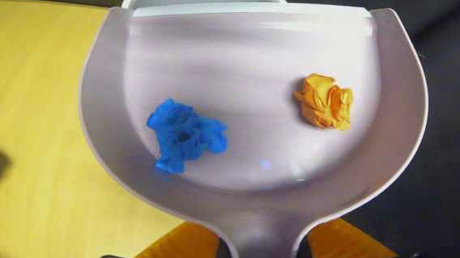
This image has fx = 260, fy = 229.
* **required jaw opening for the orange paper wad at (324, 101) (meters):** 0.038
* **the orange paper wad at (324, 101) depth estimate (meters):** 0.163
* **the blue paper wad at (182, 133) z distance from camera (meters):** 0.159
